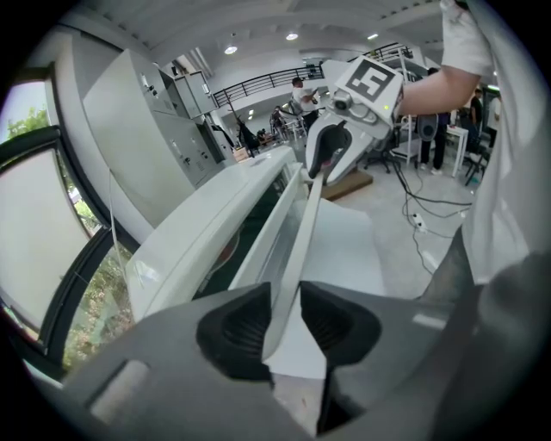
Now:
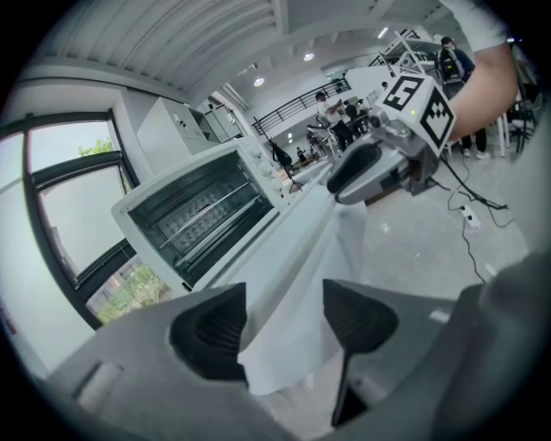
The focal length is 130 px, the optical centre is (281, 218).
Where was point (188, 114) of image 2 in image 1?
[158, 78]
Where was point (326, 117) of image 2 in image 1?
[300, 104]
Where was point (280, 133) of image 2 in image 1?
[241, 108]
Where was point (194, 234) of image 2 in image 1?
hidden
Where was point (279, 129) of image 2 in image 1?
[241, 104]
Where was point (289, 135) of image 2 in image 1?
[251, 112]
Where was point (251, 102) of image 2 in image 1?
[216, 70]
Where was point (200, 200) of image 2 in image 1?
hidden
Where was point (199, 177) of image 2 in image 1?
hidden
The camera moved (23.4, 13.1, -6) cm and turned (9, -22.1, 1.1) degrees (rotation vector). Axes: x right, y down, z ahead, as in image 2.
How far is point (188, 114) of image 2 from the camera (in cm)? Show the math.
In image 1: (158, 78)
Lens distortion: too large to triangulate
Estimated depth ~ 77.3 cm
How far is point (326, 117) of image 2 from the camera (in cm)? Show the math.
In image 1: (300, 104)
Lens distortion: too large to triangulate
Estimated depth ~ 217.4 cm
